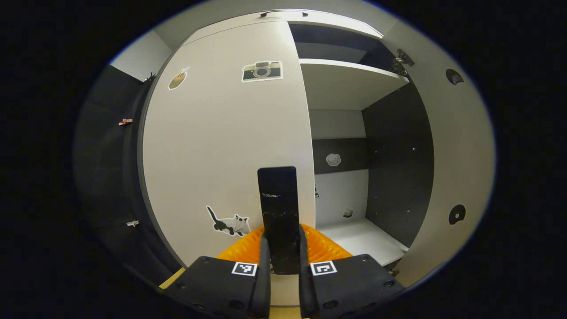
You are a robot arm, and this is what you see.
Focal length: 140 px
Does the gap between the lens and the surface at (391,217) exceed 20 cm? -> Yes
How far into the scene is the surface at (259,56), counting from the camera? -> Approximately 13.6 cm
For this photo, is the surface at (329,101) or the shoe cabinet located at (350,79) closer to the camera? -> The shoe cabinet located at (350,79)
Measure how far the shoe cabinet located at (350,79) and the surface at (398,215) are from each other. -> Approximately 38.8 cm
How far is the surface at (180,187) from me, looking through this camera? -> Approximately 14.4 cm
